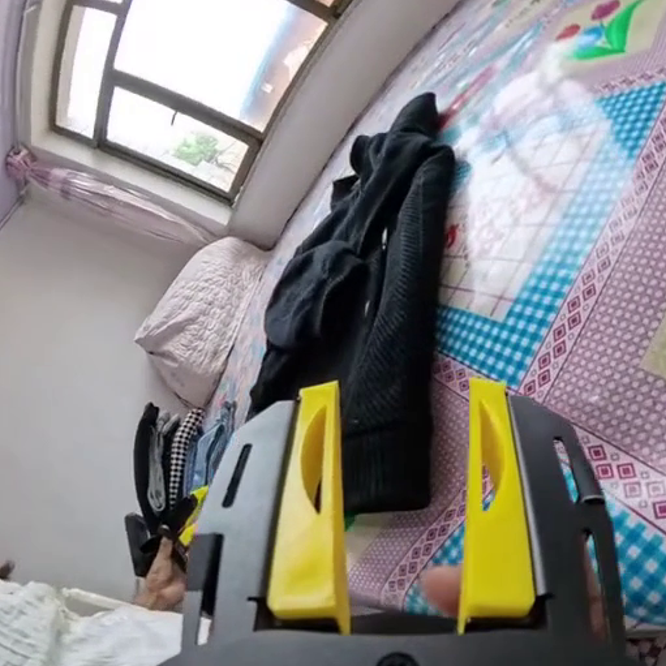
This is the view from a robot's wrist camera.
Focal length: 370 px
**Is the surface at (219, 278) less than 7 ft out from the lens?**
No.

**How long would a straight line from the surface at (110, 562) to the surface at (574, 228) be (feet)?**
About 10.1 ft.

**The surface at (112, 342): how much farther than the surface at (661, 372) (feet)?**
About 8.3 ft.

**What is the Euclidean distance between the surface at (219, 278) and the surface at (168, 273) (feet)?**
About 2.2 ft.

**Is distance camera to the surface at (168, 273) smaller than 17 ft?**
Yes.

